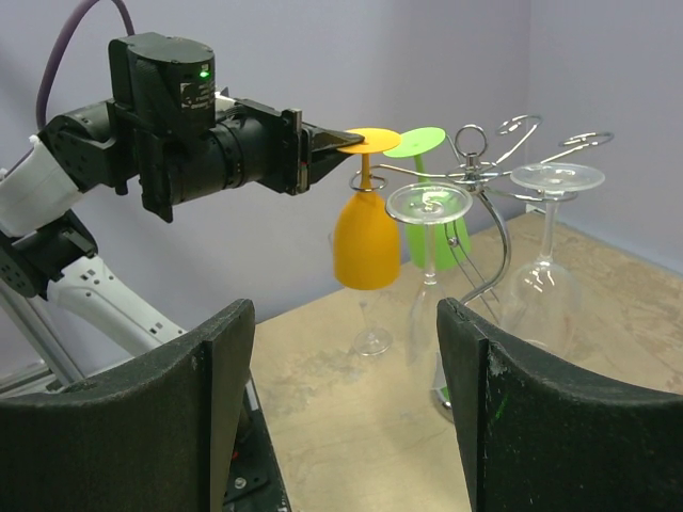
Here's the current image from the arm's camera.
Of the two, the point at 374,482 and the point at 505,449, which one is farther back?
the point at 374,482

